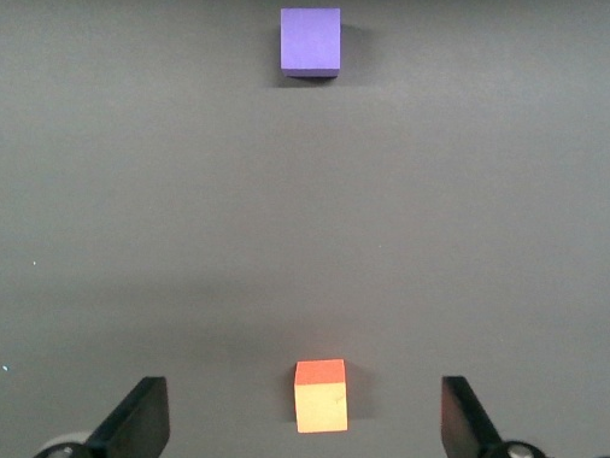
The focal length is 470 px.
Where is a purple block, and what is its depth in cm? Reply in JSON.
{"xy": [309, 39], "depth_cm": 48.6}
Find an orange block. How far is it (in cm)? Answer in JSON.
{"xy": [321, 395], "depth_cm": 55.5}
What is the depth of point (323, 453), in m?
0.632
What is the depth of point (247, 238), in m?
0.578
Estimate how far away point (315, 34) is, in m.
0.485
